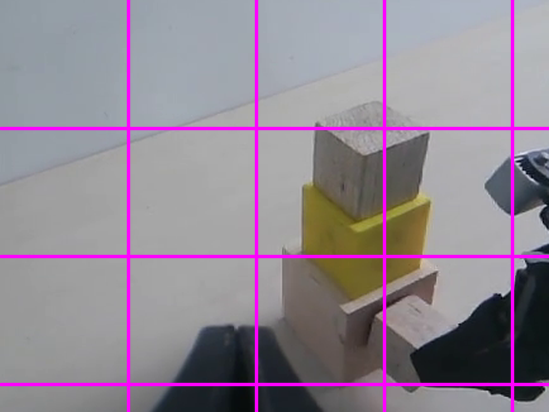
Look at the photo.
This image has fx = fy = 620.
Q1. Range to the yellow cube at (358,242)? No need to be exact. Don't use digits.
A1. Three hundred fifty-seven millimetres.

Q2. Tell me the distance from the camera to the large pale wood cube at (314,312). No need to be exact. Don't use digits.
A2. Four hundred eighteen millimetres.

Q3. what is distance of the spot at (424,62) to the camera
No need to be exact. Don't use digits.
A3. Eight hundred one millimetres.

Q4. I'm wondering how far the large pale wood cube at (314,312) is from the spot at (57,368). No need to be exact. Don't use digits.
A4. One hundred eighty-seven millimetres.

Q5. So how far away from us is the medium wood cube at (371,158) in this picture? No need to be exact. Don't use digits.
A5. Three hundred thirty-five millimetres.

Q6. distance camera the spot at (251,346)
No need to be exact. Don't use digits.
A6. One hundred five millimetres.

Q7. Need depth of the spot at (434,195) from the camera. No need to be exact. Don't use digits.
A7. Five hundred ninety-one millimetres.

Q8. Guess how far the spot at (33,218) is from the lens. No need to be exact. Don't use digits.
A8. Five hundred sixty-three millimetres.

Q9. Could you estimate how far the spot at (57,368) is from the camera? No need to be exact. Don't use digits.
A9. Four hundred thirty-six millimetres.

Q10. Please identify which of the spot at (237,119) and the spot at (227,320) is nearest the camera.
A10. The spot at (227,320).

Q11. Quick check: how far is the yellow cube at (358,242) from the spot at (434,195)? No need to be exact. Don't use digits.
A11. Two hundred fifty-six millimetres.

